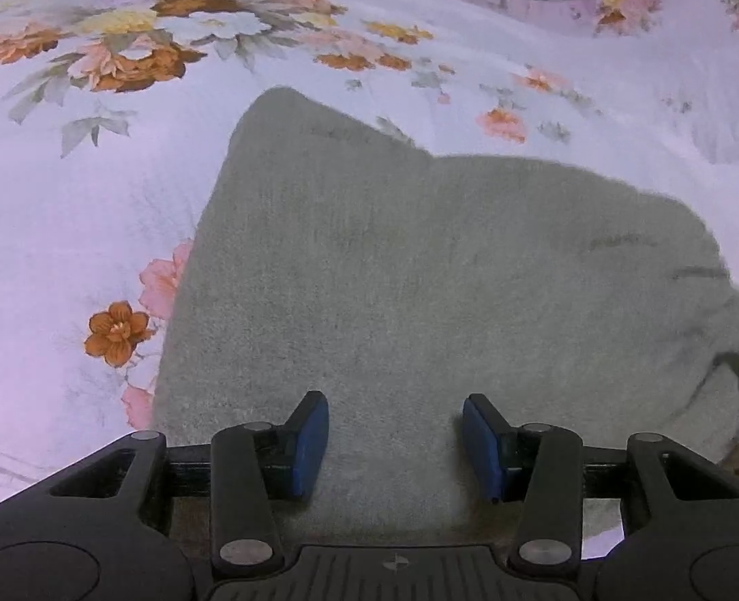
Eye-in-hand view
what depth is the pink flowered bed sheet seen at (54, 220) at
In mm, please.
about 245 mm
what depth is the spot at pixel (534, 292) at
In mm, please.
about 193 mm
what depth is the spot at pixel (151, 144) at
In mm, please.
about 314 mm
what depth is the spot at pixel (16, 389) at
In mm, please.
about 168 mm
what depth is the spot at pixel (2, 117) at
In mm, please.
about 305 mm
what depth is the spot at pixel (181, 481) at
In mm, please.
about 92 mm
